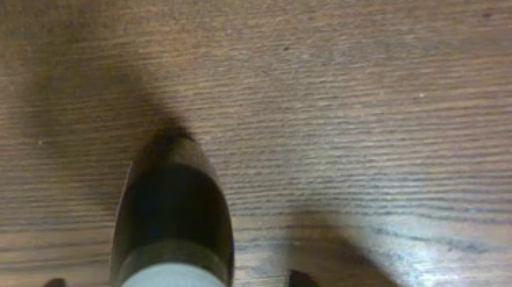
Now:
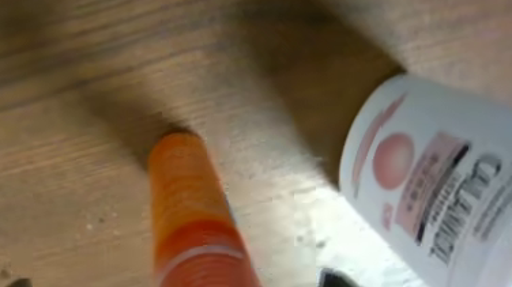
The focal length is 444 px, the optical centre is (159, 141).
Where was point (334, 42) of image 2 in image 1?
[365, 283]
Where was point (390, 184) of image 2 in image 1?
out of view
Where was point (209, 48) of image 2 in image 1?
[255, 269]
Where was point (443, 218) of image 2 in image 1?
out of view
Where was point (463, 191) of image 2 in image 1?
out of view
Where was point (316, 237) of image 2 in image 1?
out of view
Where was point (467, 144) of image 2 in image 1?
out of view
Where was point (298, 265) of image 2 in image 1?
out of view
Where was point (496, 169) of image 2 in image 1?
out of view
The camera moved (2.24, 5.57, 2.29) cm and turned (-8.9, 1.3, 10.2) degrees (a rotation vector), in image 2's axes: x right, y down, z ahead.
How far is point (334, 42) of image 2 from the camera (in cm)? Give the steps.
Match in image 1: (365, 283)
Lens distortion: small
Corrected for the turn = (365, 283) rotated by (8.9, -1.3, -10.2) degrees = (362, 174)
Disparity in y = 174 - 42 = 132 px
Pixels from centre = 174 - 141 = 33 px
Depth = (focal length * move down - pixels from centre * move ahead) / disparity = (444 * 5.57 - 33 * 2.29) / 132 = (2473.08 - 75.57) / 132 = 2397.51 / 132 = 18.2 cm
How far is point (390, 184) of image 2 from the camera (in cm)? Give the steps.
Match in image 1: out of view, so can't triangulate
Depth by eye ~ 15.9 cm
